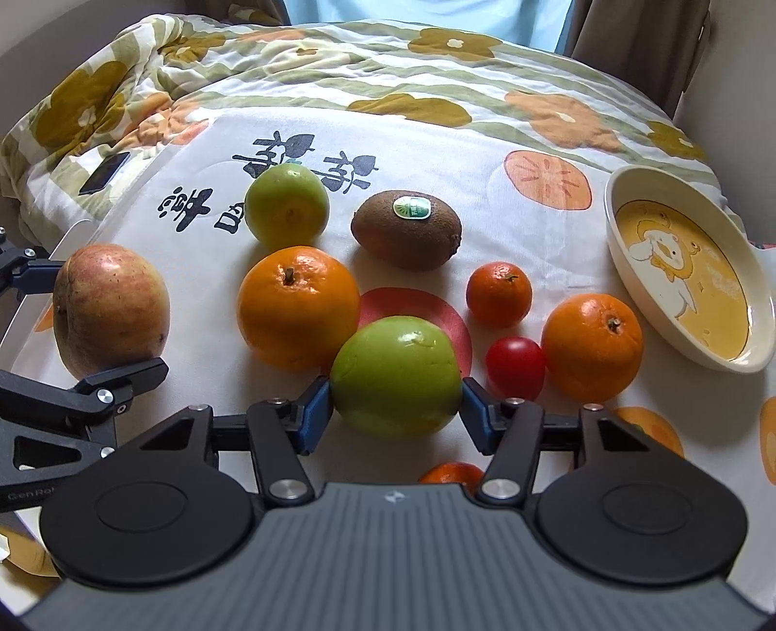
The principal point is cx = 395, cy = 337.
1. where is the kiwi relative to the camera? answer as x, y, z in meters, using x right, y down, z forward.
[0.007, -0.034, 0.194]
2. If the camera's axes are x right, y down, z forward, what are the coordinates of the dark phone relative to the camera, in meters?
[-0.626, -0.275, 0.565]
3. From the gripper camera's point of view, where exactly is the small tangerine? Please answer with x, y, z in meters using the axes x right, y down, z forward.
[0.055, -0.002, 0.181]
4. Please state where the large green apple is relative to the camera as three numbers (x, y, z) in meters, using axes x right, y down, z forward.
[0.001, 0.026, 0.119]
